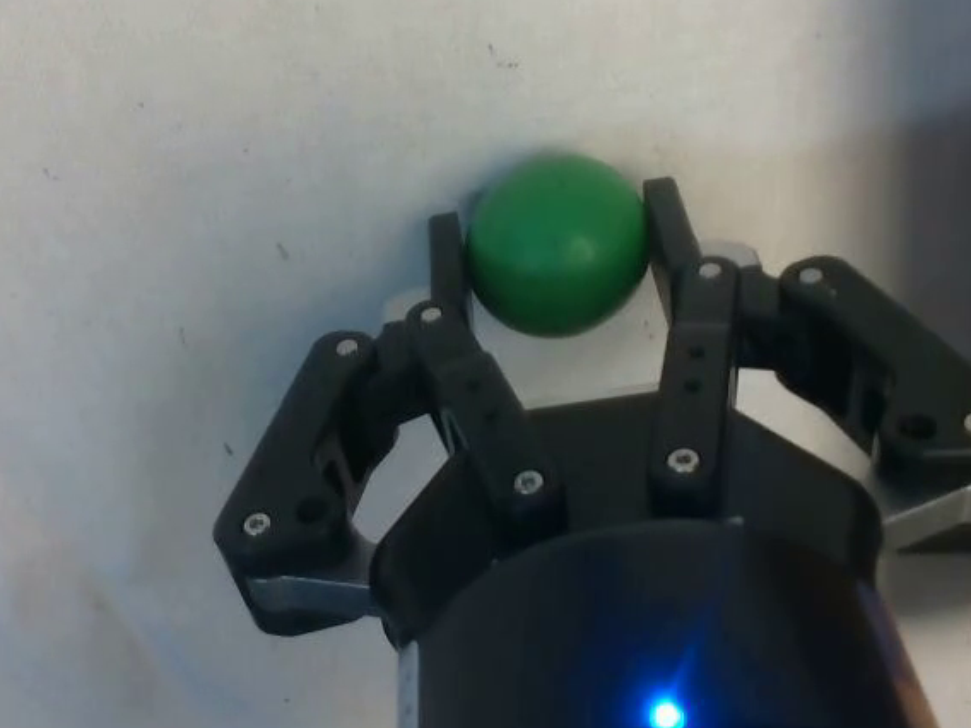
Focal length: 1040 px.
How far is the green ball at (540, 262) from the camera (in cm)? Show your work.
Real span ≈ 4.2 cm
Endpoints: (491, 311), (623, 180)
Span in the image = √((623 - 491)² + (311 - 180)²) = 186 px
Depth = focal length · real span / span in the image = 1040 · 4.2 / 186 = 23.5 cm
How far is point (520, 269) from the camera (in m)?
0.231
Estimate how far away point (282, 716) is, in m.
0.393
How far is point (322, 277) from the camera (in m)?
0.273
